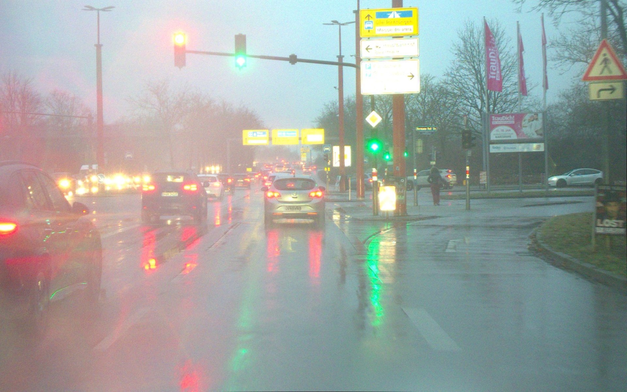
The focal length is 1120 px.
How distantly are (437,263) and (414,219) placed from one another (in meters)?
2.34

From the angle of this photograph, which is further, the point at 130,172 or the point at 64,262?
the point at 130,172

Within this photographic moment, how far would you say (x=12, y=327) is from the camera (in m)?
8.66

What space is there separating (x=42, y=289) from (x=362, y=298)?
91.1 feet

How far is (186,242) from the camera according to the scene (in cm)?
3353

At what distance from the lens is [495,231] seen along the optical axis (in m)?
37.5

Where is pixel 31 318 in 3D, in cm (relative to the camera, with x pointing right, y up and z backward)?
(-218, -98, -872)

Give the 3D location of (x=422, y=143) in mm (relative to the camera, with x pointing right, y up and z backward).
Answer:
(3779, 1623, -37975)

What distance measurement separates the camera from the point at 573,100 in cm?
1976

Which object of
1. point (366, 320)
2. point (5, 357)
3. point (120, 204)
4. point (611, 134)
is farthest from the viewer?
point (120, 204)

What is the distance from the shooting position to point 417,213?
3620 centimetres

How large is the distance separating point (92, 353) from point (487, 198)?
29.6 metres

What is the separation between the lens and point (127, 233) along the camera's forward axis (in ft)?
235

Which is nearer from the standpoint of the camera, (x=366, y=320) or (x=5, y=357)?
(x=5, y=357)

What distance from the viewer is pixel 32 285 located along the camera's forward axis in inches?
345

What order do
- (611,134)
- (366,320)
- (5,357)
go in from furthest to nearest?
(366,320) > (611,134) > (5,357)

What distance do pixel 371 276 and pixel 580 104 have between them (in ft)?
56.6

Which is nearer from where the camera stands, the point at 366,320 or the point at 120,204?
the point at 366,320

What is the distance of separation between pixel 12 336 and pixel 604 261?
37.9 feet

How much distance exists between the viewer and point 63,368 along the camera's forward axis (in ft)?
28.3

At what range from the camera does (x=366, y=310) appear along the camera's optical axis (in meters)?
36.1

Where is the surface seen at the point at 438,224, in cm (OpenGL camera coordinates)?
(411, -103, -3614)

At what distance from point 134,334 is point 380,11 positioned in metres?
28.5
